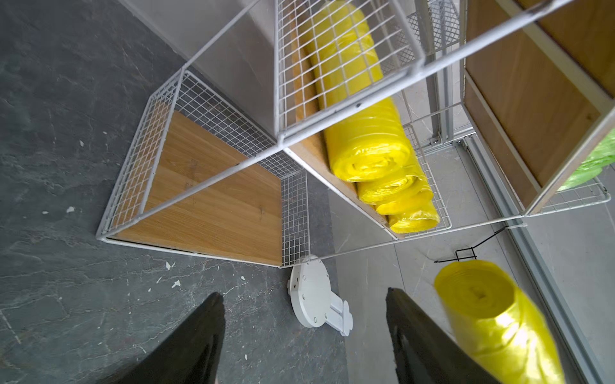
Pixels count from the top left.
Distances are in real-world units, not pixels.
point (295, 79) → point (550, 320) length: 678 mm
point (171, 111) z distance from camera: 245 mm
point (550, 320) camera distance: 445 mm
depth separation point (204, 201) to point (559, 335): 98 mm
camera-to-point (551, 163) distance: 194 mm
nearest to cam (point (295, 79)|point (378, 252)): point (295, 79)
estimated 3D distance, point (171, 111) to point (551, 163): 383 mm
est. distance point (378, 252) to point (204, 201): 561 mm
